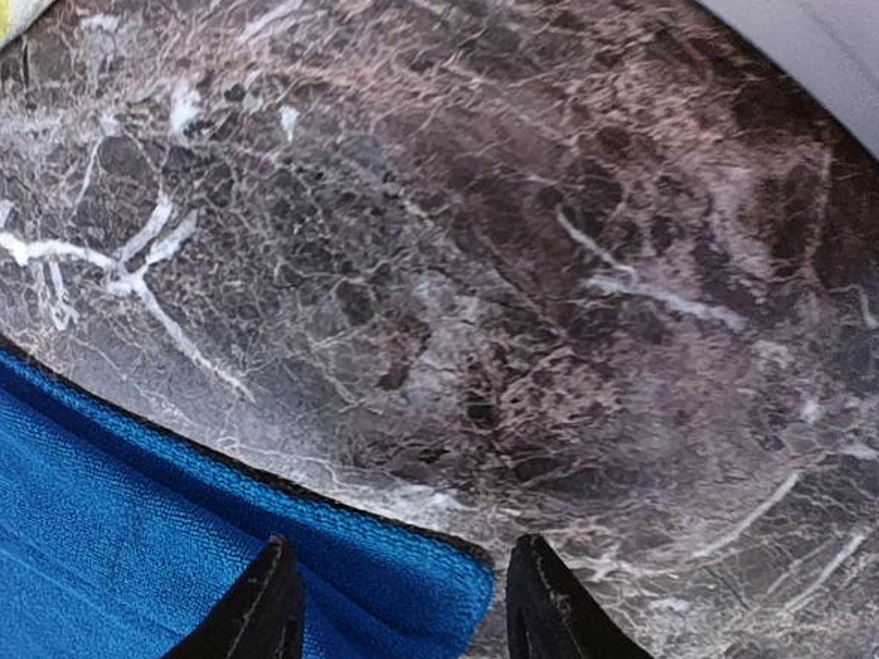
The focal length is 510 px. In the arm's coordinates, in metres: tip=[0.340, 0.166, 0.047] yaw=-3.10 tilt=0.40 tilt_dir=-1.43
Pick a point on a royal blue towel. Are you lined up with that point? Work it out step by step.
Royal blue towel: pixel (96, 531)
Where the gripper would land: (410, 496)
Error right in the picture ~ -0.097 m
Error up in the picture ~ -0.021 m
Picture right, in the arm's axes = (cos(yaw), sin(yaw)) = (cos(-3.10), sin(-3.10)) = (-0.999, -0.042)
Picture up, in the arm's axes = (-sin(yaw), cos(yaw)) = (0.042, -0.999)
Move = error right * picture right + error up * picture up = -0.097 * (-0.999, -0.042) + (-0.021) * (0.042, -0.999) = (0.096, 0.025) m
New position = tip + move = (0.340, 0.166) + (0.096, 0.025) = (0.436, 0.191) m
Distance to move = sqrt(0.096**2 + 0.025**2) = 0.099 m
Lined up (within 0.02 m)? 0.099 >= 0.02, so no
